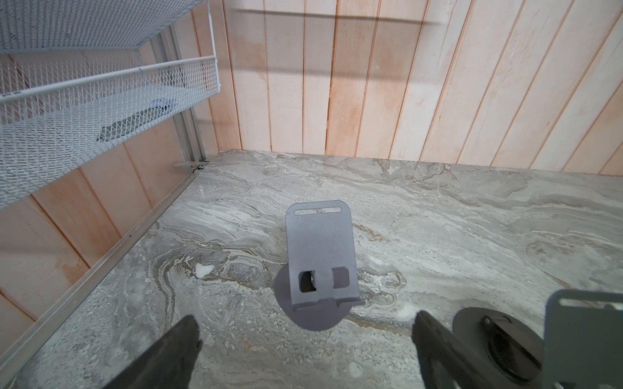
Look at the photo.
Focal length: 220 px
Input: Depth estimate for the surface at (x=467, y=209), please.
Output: The range from the camera to the surface at (x=467, y=209) is 13.6 inches.
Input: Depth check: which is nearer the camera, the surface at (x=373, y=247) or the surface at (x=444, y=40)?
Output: Between the surface at (x=373, y=247) and the surface at (x=444, y=40), the one that comes first in depth is the surface at (x=373, y=247).
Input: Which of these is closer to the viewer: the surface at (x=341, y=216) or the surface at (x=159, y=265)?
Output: The nearer to the camera, of the surface at (x=341, y=216) and the surface at (x=159, y=265), is the surface at (x=341, y=216).
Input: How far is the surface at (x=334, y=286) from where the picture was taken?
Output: The surface at (x=334, y=286) sits 6.9 inches from the camera.
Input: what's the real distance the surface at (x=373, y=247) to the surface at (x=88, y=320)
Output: The direct distance between the surface at (x=373, y=247) and the surface at (x=88, y=320) works out to 11.9 inches.
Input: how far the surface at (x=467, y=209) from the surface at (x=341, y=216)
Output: The segment joining the surface at (x=467, y=209) and the surface at (x=341, y=216) has a length of 10.8 inches.
